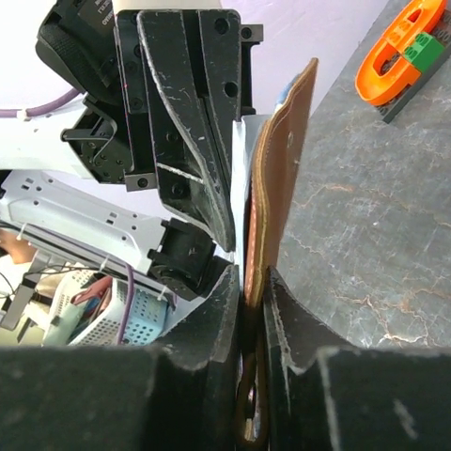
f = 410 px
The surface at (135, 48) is 25.2 centimetres above the tabletop.
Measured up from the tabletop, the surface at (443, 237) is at 0.0 centimetres.
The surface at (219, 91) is 20.7 centimetres above the tabletop.
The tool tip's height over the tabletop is 17.3 centimetres.
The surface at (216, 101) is 20.7 centimetres above the tabletop.
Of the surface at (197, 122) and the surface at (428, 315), the surface at (428, 315) is lower.
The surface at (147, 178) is 21.5 centimetres above the tabletop.
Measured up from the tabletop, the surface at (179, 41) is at 23.5 centimetres.
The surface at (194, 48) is 22.7 centimetres above the tabletop.
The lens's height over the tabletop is 22.8 centimetres.
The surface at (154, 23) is 24.9 centimetres above the tabletop.
